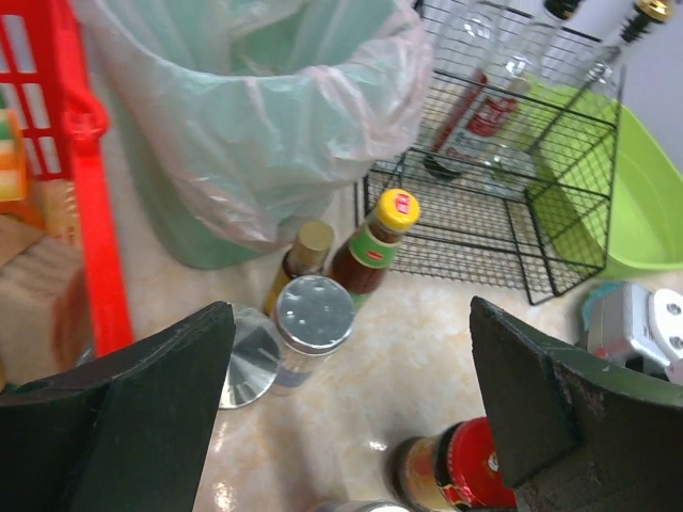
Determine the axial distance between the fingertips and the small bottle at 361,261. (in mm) 143 mm
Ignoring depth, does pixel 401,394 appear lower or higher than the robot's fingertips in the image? lower
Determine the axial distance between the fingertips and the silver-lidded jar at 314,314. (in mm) 77 mm
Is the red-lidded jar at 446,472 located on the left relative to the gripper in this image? no
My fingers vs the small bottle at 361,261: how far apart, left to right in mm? 10 mm right
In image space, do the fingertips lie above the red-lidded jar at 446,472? yes
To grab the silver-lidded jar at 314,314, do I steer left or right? left
